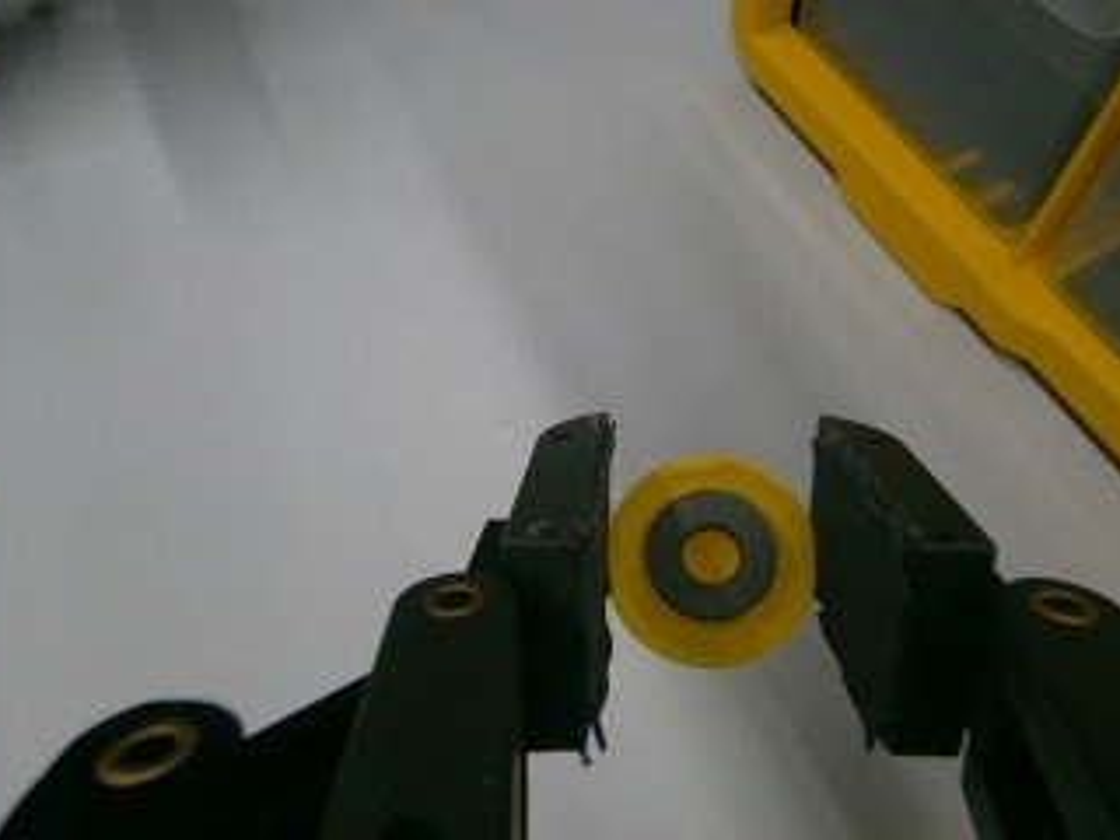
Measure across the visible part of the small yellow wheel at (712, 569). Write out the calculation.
Actual span ≈ 2.4 cm
Opposite edges: (712, 456), (712, 666)
Apparent span = 666 − 456 = 210 px
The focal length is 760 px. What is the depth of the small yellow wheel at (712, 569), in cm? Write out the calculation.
Depth = focal length × actual span / apparent span = 760 × 2.4 / 210 = 8.7 cm
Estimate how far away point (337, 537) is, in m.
0.20
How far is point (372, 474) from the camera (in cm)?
21.4
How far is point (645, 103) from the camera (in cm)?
28.4
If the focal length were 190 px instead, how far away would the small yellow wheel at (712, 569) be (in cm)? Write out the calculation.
Depth = focal length × actual span / apparent span = 190 × 2.4 / 210 = 2.2 cm
